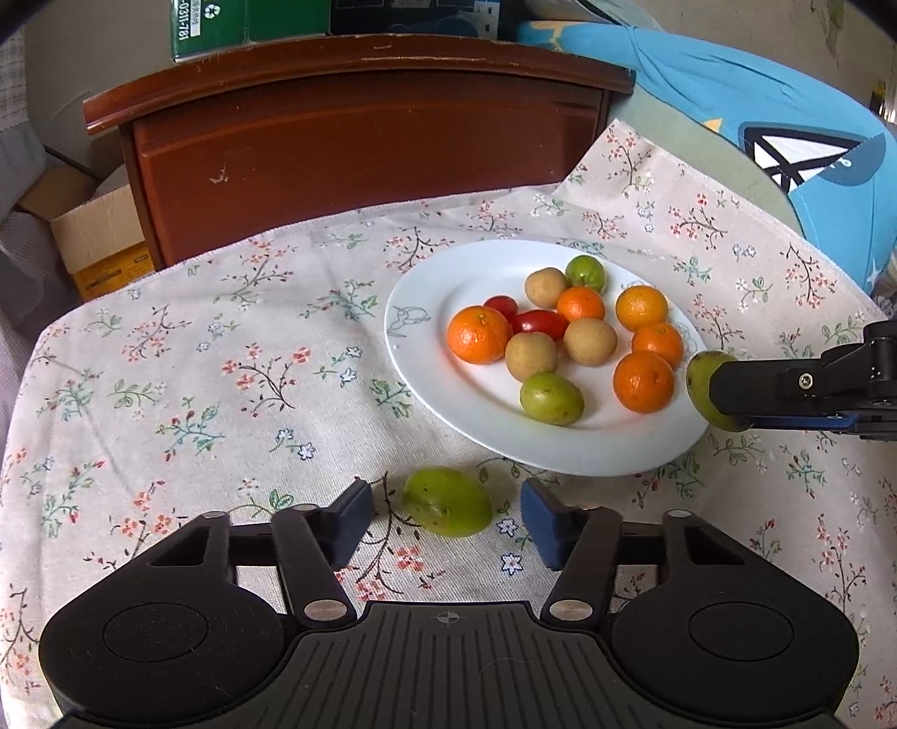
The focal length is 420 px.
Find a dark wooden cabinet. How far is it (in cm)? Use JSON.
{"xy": [359, 129], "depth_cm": 27.9}
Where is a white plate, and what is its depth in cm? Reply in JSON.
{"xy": [425, 313], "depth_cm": 24.2}
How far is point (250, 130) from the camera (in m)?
0.239
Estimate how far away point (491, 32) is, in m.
0.393
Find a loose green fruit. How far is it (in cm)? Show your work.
Position in the image: (447, 503)
Edge pixels: (402, 502), (491, 502)
Apparent size = 491 - 402 = 89 px
Real size ≈ 3.5 cm
Depth = focal length · real size / apparent size = 420 · 3.5 / 89 = 16.5 cm
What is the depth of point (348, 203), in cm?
32.5
